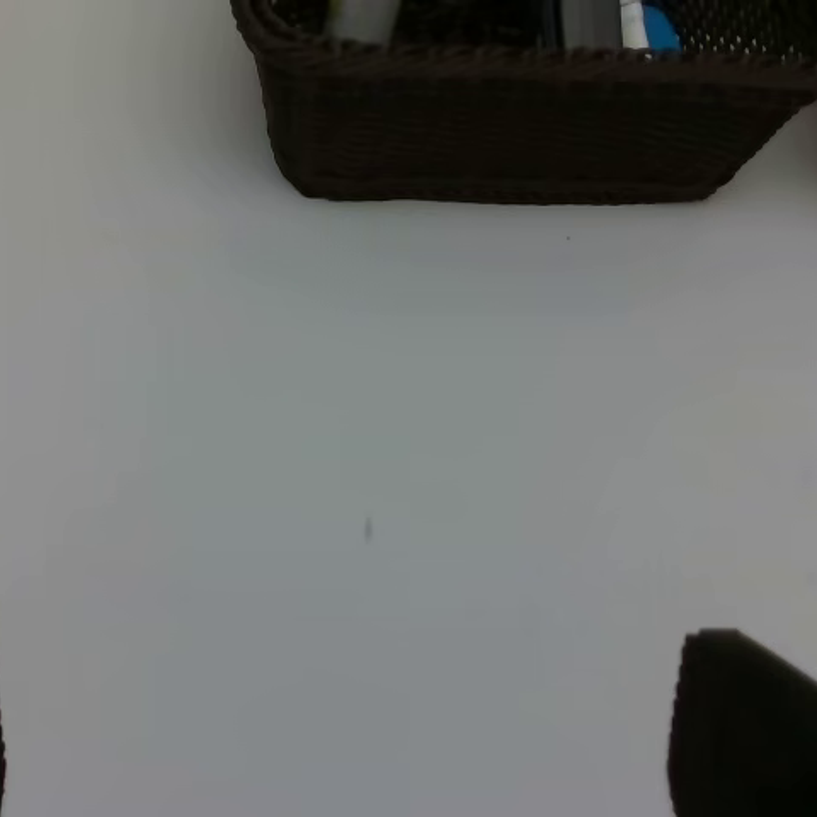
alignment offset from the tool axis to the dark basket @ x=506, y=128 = Right 4 inches, then up 0 inches
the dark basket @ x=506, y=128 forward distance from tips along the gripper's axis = 15 inches
